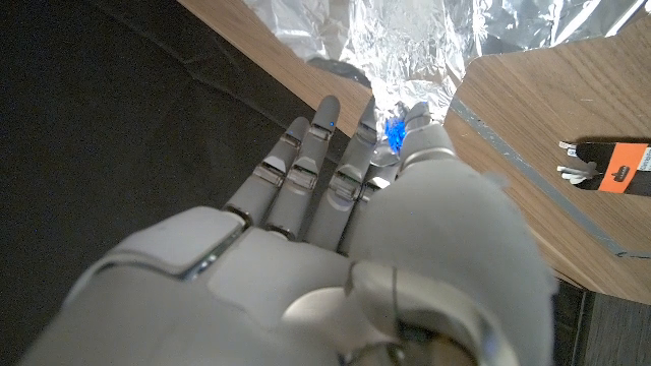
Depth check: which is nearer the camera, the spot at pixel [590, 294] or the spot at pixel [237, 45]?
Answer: spot at pixel [237, 45]
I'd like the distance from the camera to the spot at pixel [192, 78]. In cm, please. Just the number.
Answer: 47.5
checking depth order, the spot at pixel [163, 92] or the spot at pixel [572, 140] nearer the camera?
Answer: spot at pixel [572, 140]
